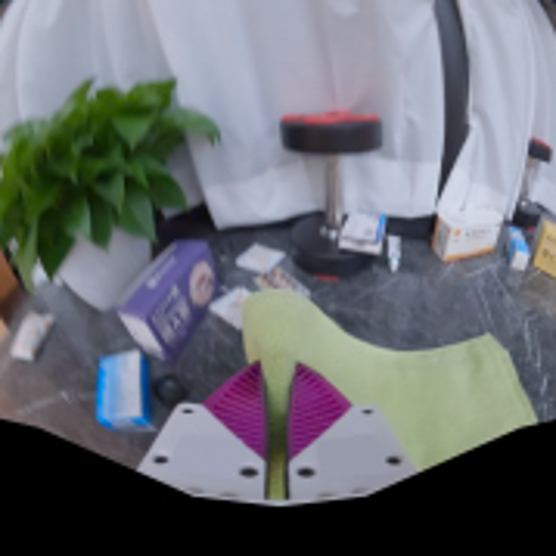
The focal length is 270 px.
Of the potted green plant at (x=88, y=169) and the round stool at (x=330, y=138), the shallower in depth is the potted green plant.
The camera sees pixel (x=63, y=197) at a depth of 26.7 centimetres.
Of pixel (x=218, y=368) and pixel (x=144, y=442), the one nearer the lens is pixel (x=144, y=442).
